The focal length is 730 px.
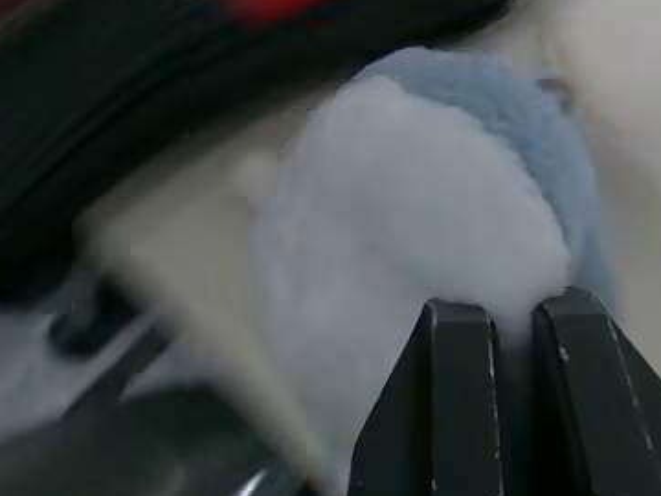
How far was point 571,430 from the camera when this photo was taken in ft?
0.217

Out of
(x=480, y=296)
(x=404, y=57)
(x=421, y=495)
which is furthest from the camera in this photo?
(x=404, y=57)

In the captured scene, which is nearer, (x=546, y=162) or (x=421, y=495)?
(x=421, y=495)

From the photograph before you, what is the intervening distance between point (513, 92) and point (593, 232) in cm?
2.5

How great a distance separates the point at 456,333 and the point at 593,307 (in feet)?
0.059

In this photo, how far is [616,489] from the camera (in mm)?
60

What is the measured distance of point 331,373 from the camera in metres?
0.114

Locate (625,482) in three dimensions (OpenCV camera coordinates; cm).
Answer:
(2.5, 2.0, 6.1)

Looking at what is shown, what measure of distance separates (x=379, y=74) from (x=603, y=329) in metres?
0.060

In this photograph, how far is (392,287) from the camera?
103mm

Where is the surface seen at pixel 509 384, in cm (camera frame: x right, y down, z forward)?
(2.1, 1.6, 8.5)

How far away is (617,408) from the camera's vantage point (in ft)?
0.221

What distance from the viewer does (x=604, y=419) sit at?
0.066 meters

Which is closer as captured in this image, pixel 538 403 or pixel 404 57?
pixel 538 403

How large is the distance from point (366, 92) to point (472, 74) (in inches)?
0.68

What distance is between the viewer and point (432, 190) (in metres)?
0.099

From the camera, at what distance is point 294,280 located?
0.123 m

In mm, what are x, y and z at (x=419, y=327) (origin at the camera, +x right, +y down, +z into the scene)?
(10, 9, 83)

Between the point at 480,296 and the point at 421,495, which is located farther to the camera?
the point at 480,296

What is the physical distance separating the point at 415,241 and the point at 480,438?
38mm

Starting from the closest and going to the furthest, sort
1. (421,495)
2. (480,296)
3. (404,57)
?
(421,495), (480,296), (404,57)

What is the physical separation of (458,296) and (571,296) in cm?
1.4

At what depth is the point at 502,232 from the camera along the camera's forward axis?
9.0 cm
